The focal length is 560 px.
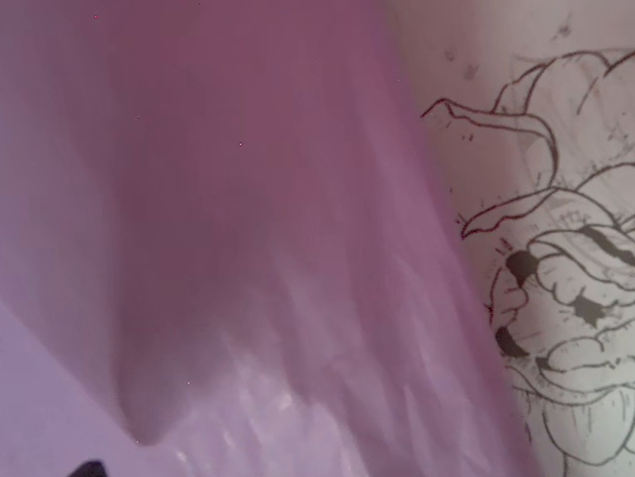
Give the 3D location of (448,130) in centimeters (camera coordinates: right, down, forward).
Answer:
(2.9, -2.2, 11.8)

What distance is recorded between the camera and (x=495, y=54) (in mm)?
109

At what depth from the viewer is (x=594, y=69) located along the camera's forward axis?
103 mm

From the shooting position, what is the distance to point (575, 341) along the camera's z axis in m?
0.12

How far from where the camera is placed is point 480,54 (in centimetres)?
11.0

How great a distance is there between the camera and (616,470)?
132mm

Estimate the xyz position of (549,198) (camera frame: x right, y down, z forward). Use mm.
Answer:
(51, -8, 115)

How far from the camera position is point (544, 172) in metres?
0.11

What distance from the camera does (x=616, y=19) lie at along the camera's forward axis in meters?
0.10

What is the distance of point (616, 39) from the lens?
9.9 cm

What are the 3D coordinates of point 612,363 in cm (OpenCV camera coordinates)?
(6.8, 2.6, 12.3)

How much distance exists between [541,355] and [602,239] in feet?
0.10

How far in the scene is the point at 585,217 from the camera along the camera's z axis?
0.11 meters
